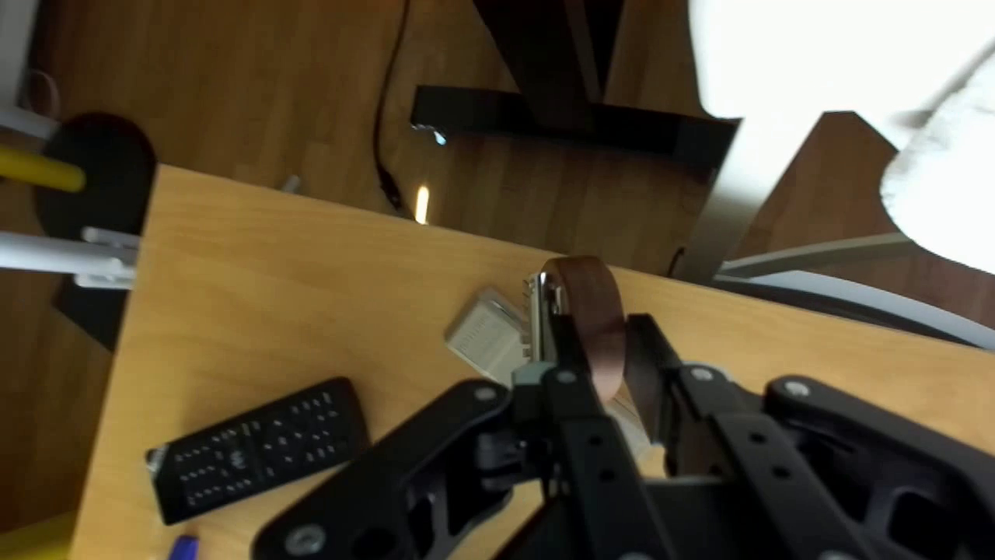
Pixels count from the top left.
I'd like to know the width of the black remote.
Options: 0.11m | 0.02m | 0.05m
0.05m
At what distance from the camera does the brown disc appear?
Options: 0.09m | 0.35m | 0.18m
0.18m
